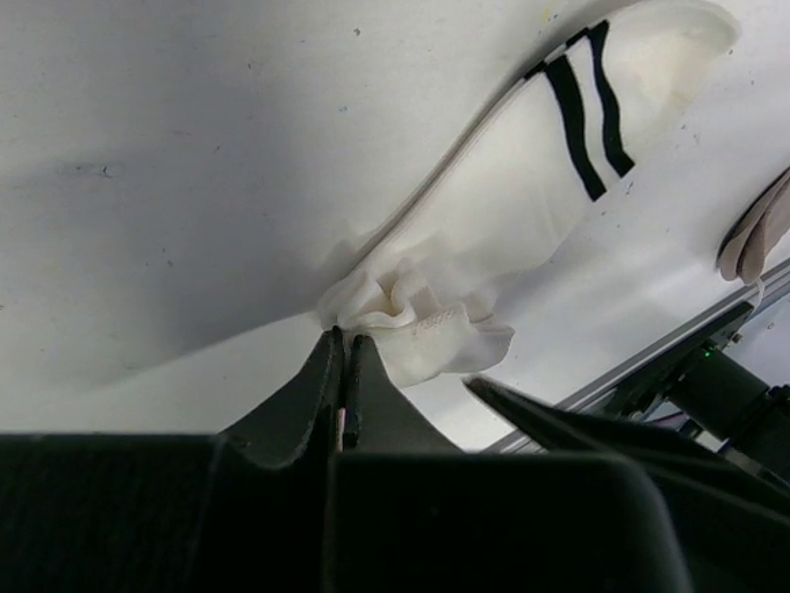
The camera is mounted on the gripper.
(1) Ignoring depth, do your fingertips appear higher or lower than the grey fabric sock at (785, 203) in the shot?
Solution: lower
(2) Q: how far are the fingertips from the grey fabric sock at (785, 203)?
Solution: approx 0.356 m
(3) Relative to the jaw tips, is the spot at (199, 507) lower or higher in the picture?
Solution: lower
